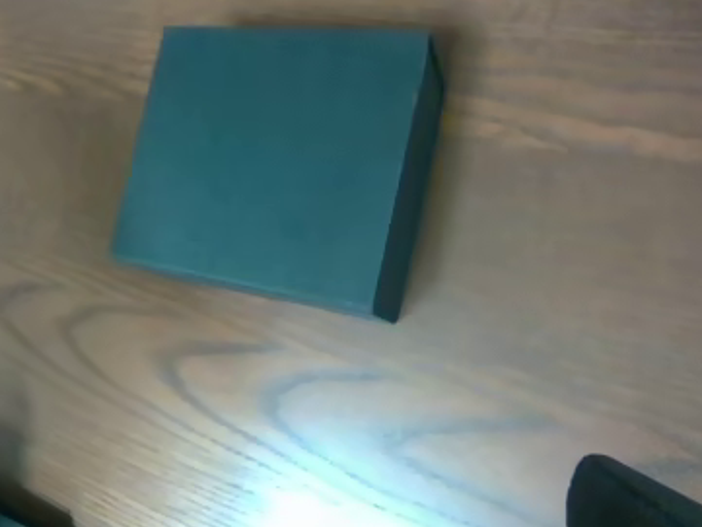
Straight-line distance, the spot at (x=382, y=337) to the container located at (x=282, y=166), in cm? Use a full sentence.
The container located at (x=282, y=166) lies at a distance from the spot at (x=382, y=337) of about 14.4 cm.
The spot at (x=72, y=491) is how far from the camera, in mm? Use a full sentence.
Relative to the camera, the spot at (x=72, y=491) sits at a depth of 512 mm.
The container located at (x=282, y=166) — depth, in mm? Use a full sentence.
From where the picture was taken, the container located at (x=282, y=166) is about 417 mm away.
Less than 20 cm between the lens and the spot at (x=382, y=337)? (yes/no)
no
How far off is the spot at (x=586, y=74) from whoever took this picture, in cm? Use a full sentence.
From the lens, the spot at (x=586, y=74) is about 46.1 cm away.
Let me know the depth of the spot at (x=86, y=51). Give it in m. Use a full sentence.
The spot at (x=86, y=51) has a depth from the camera of 0.585 m.
